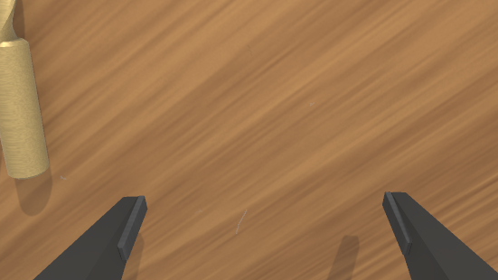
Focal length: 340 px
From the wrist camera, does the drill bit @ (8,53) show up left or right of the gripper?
The drill bit @ (8,53)? left.
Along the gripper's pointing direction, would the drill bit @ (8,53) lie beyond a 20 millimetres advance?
No
